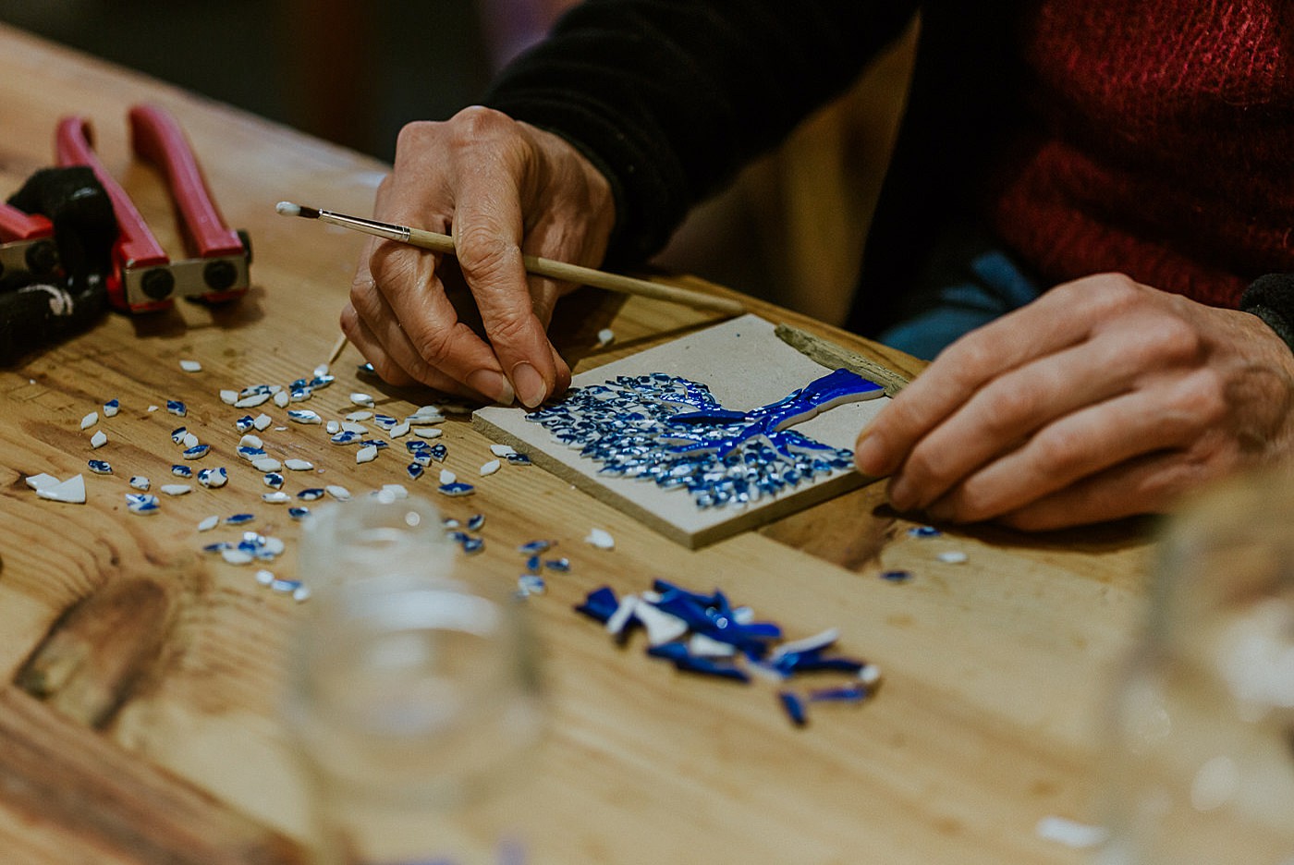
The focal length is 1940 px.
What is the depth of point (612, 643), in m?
0.517
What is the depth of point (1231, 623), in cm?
43.6
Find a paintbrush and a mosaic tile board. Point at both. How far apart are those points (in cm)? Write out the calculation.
Paintbrush: pixel (527, 260), depth ≈ 64.1 cm
Mosaic tile board: pixel (737, 385), depth ≈ 63.4 cm
Difference across the image ≈ 8.1 cm
Depth difference = 64.1 − 63.4 = 0.7 cm
Straight-line distance = √(difference across the image² + depth difference²) = √(8.1² + 0.7²) = 8.1 cm
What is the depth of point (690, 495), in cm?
56.9
